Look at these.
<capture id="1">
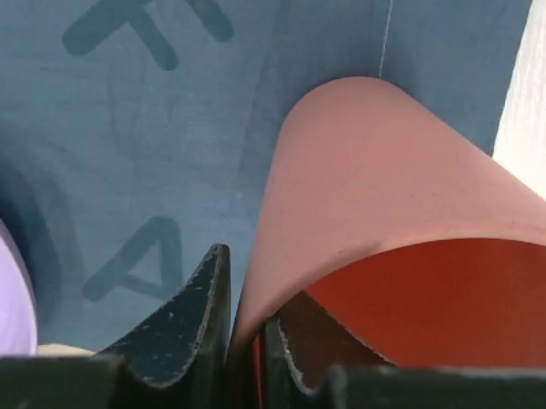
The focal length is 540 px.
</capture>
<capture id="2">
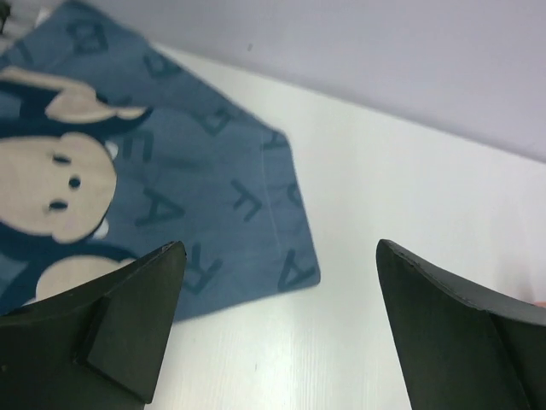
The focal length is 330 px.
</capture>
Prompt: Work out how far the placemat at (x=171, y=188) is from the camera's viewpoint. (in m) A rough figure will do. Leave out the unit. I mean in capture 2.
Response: 0.45

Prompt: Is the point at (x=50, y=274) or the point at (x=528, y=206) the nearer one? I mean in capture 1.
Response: point at (x=528, y=206)

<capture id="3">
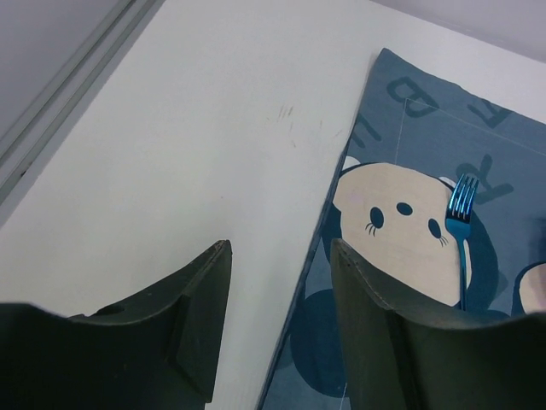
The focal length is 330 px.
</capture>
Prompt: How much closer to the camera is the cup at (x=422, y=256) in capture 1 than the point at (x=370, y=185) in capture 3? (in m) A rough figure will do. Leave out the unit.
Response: 0.13

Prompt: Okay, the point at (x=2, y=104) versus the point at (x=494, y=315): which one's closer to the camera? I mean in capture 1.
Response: point at (x=494, y=315)

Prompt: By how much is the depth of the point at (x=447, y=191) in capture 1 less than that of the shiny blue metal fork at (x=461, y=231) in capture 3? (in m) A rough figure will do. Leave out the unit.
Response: 0.20

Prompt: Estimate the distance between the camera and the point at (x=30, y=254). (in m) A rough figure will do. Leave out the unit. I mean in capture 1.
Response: 0.24

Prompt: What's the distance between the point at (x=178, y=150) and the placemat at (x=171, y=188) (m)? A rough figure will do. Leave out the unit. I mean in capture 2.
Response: 0.06

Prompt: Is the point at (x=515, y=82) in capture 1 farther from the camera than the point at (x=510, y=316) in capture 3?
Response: Nope

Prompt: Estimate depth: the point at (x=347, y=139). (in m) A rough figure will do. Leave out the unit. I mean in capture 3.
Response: 0.33

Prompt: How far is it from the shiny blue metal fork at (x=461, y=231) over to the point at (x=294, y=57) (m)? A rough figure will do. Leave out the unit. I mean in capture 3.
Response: 0.25

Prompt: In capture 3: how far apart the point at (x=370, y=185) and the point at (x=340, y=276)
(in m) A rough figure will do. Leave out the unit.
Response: 0.20

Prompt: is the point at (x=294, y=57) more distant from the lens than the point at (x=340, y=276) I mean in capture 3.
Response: Yep

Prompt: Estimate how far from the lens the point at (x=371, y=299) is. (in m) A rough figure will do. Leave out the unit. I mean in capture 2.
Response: 0.50

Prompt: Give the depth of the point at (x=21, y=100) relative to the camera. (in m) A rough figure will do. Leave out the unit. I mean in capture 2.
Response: 0.42

